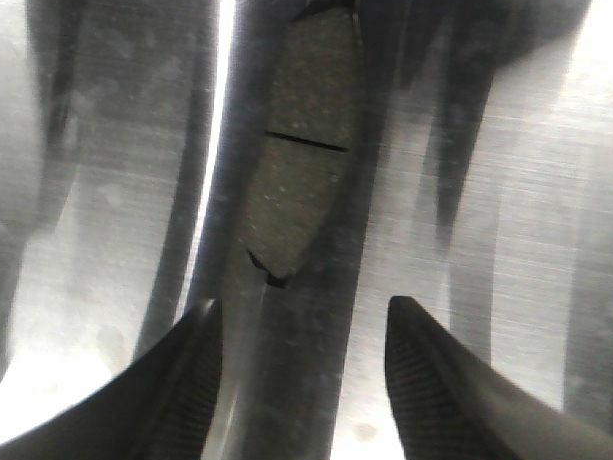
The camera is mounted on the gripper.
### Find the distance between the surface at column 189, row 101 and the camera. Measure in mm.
196 mm

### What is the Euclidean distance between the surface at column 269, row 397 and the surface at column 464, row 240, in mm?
98 mm

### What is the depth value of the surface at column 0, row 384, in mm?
228 mm

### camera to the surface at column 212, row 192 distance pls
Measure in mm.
201 mm

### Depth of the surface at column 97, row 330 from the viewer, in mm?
212 mm

